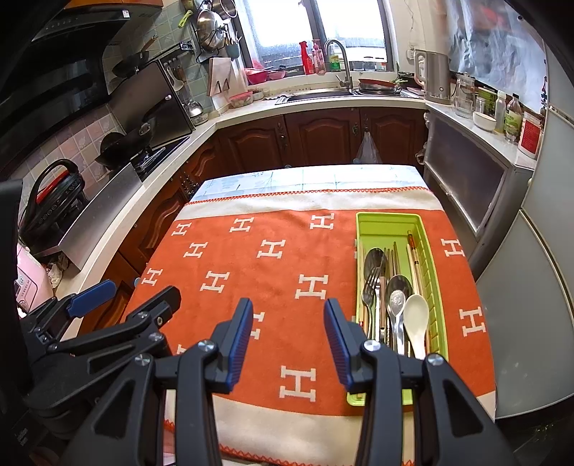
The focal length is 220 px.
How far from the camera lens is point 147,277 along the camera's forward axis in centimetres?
41.9

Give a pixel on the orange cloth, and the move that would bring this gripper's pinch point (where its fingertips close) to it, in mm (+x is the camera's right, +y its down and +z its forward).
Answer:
(273,272), offset (-26, 8, 241)

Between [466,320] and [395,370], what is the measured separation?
29.5cm

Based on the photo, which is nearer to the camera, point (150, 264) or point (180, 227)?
point (150, 264)

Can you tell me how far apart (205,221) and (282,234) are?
8.44 inches

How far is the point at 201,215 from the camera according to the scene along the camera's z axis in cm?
53.4

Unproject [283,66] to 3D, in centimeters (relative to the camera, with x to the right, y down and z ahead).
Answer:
(-2.7, -125.1, 114.0)

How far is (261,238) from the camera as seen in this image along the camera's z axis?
0.433m

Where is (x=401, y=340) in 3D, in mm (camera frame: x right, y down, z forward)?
(147, 120, 238)

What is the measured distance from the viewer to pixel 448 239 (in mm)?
340

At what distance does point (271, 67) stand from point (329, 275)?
1.561m

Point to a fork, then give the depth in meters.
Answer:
[370, 283], 0.305 meters

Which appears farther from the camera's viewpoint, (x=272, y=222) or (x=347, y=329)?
(x=272, y=222)

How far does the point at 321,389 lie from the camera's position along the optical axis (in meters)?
0.230

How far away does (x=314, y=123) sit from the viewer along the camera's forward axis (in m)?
0.936

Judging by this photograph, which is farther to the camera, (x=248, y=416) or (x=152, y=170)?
(x=152, y=170)

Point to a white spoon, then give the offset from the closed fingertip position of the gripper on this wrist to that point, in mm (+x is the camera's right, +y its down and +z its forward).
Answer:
[416, 315], offset (170, 55, 116)

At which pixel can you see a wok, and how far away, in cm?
[133, 140], 60.7 cm

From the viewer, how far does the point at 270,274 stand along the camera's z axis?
1.211 ft

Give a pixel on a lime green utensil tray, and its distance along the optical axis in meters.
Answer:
[384,224], 0.364 meters

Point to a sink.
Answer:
(323,95)

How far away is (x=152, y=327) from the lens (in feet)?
0.321

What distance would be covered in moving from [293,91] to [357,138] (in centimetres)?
66.0
